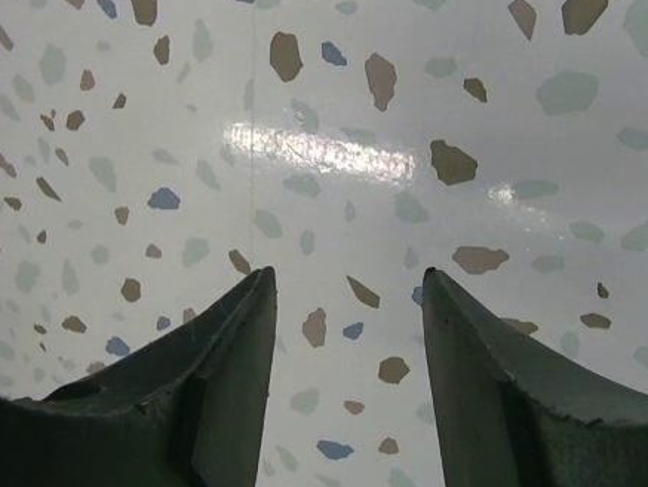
How much greater is the camera distance to the spot at (x=396, y=349) than to the spot at (x=567, y=383), in metres?
approximately 0.17 meters
Ranking the spot at (x=36, y=143) and the spot at (x=224, y=382) by distance from the camera, which comes out farther?
the spot at (x=36, y=143)
camera to the spot at (x=589, y=224) distance pls
Give it in metres.
approximately 0.20 meters
I'd like to know the distance between the spot at (x=209, y=69) and the spot at (x=36, y=143). Give it in metres.
approximately 0.12 meters
the depth at the spot at (x=209, y=69), in metres?
approximately 0.24 meters
Quick one: depth of the spot at (x=160, y=162), in metres?
approximately 0.27 meters
dist the spot at (x=224, y=382) to the spot at (x=567, y=383), in metres?
approximately 0.05 meters
Measure the spot at (x=160, y=162) to the spot at (x=589, y=224), straight line. Give it in metres.
approximately 0.19 meters
